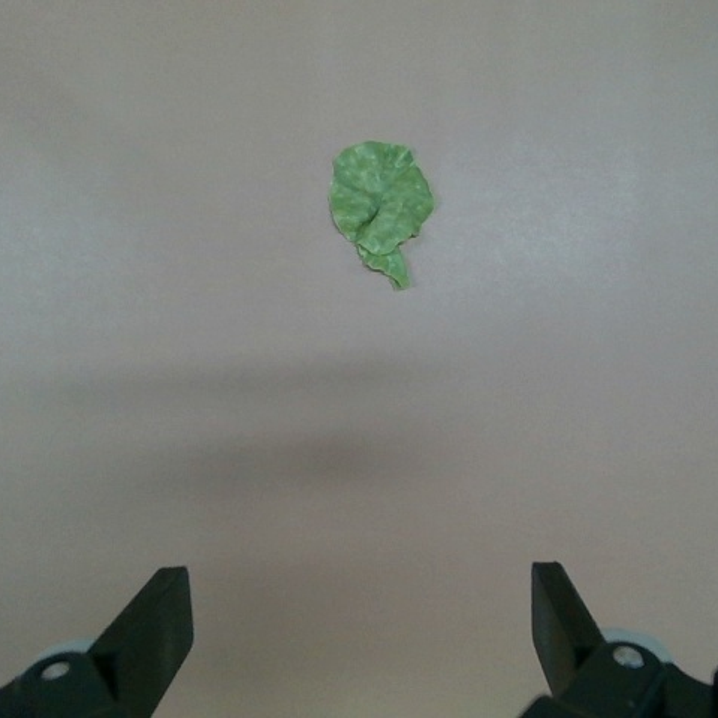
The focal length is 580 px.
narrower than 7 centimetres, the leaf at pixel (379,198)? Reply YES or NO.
NO
